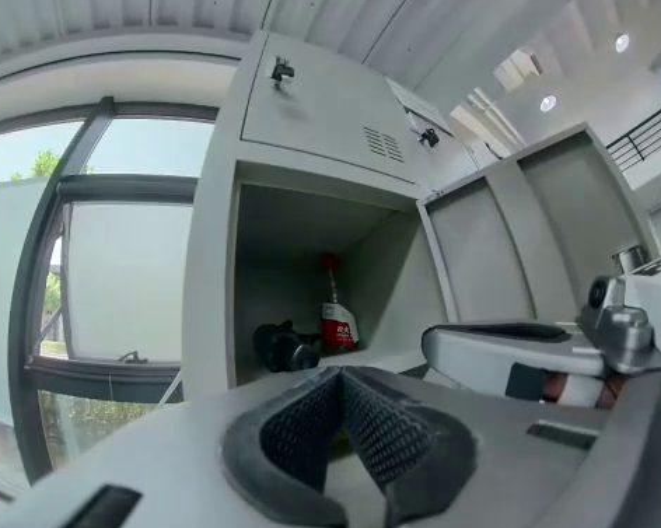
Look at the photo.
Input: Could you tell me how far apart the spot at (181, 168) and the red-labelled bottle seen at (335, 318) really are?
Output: 1134 millimeters.
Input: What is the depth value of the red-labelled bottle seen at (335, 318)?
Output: 443 millimeters.
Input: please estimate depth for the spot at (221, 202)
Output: 165 millimeters.
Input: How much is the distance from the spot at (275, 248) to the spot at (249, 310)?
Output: 171 millimeters.
